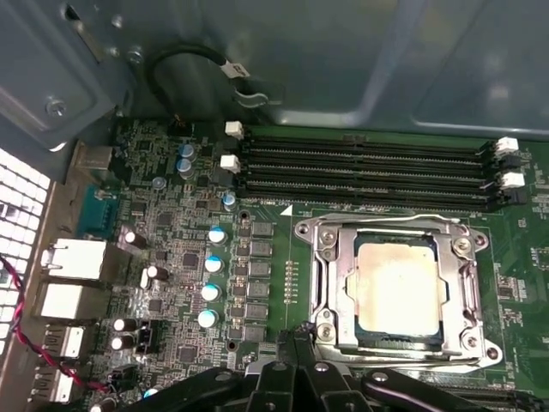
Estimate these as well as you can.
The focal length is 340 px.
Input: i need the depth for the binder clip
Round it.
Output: This photo doesn't show any binder clip.
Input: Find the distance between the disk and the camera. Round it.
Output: This photo doesn't show any disk.
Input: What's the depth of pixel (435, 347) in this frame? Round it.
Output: Approximately 16 centimetres.
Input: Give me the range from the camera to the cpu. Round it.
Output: Estimated at 17 centimetres.
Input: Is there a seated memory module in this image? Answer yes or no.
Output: No
